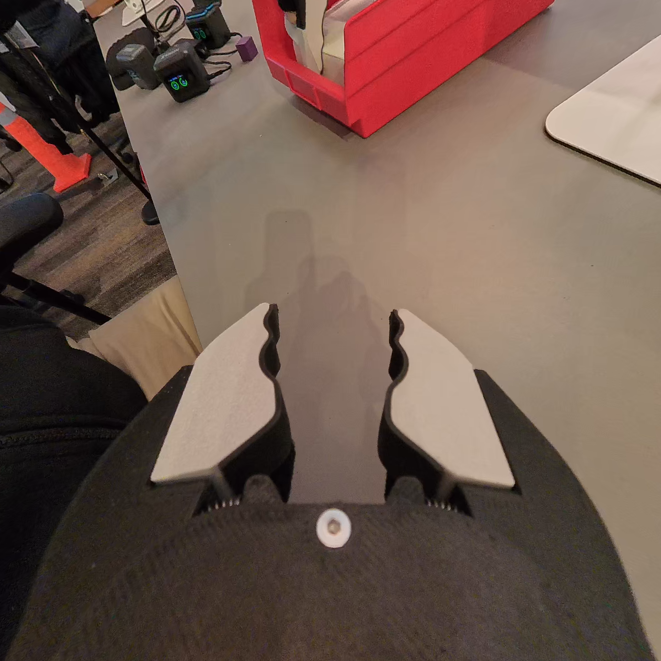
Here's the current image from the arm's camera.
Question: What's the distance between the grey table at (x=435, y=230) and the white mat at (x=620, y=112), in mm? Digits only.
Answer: 179

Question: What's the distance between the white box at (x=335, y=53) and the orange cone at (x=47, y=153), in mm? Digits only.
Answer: 2895

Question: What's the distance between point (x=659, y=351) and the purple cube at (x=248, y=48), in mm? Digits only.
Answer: 730

